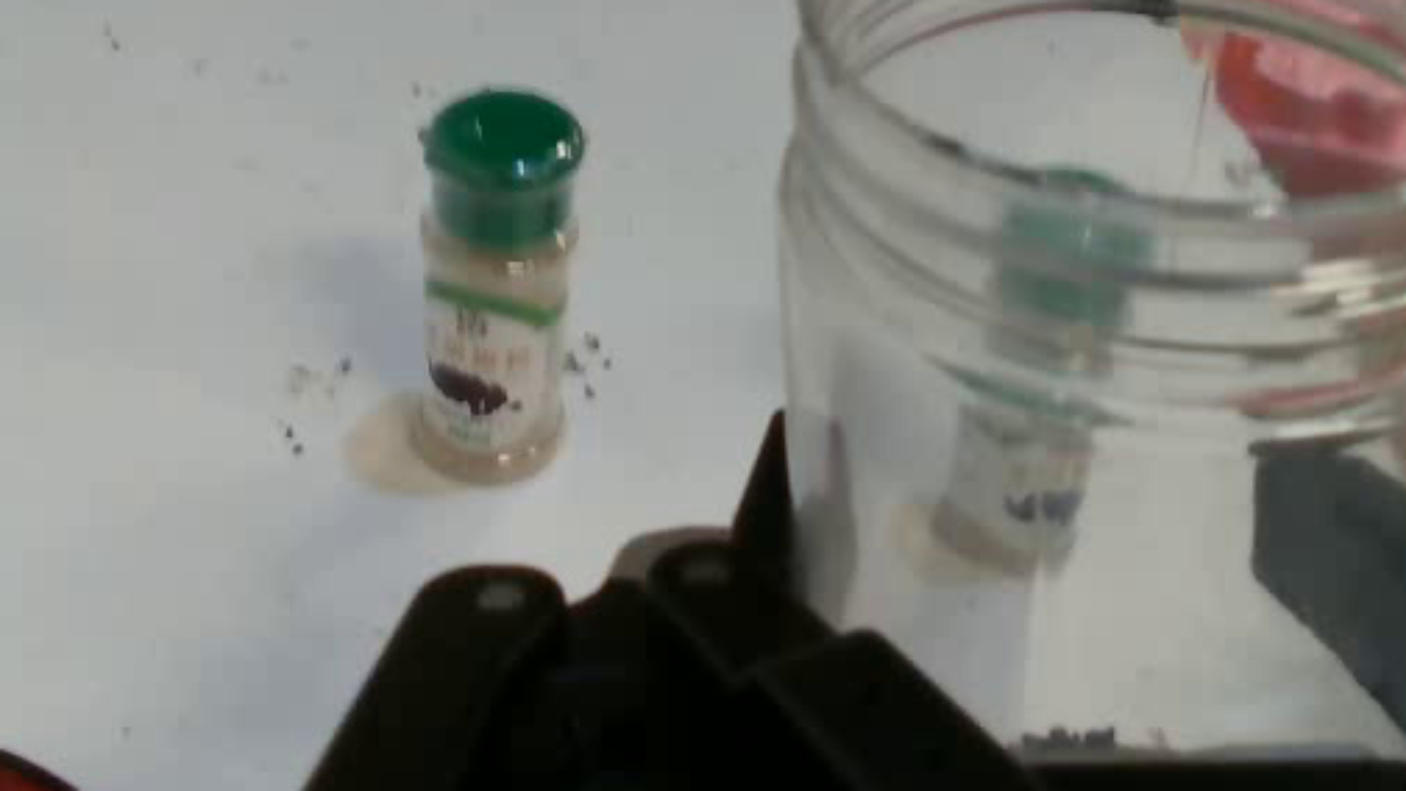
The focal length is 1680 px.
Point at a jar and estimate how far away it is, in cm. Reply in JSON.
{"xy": [502, 149], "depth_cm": 38.4}
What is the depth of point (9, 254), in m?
0.495
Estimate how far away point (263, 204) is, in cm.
52.2
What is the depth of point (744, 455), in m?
0.453
